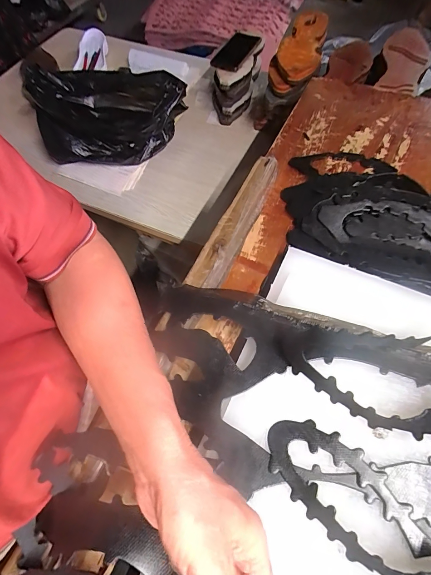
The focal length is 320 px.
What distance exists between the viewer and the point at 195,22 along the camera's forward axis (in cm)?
222.2

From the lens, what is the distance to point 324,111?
0.593 meters

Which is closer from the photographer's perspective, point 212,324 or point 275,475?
point 275,475

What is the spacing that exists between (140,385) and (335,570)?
8.70 inches

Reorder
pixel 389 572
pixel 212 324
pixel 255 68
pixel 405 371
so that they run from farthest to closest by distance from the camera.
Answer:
pixel 255 68 → pixel 212 324 → pixel 405 371 → pixel 389 572

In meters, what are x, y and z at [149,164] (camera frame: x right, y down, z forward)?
(-0.172, -0.319, 0.830)

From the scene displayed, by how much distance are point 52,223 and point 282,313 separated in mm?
255

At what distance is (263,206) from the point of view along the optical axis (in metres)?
0.503

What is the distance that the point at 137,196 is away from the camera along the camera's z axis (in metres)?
0.775

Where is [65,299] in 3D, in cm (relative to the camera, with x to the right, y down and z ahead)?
(-14.0, 1.2, 29.8)

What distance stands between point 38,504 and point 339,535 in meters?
0.262

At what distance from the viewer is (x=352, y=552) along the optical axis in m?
0.259

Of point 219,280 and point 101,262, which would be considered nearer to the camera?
point 101,262

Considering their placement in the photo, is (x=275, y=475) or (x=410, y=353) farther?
(x=410, y=353)

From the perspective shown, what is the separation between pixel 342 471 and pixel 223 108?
0.873 m

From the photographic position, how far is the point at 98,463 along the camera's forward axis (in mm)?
331

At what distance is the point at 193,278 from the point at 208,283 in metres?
0.023

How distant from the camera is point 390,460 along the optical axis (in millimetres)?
296

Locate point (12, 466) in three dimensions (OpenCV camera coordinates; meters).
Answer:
(-0.165, 0.145, 0.259)

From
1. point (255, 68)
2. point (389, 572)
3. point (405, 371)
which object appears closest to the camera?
point (389, 572)

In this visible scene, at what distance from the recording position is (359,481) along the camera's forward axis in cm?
28.8

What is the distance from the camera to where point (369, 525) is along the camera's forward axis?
0.903ft

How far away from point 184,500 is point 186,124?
93.3cm
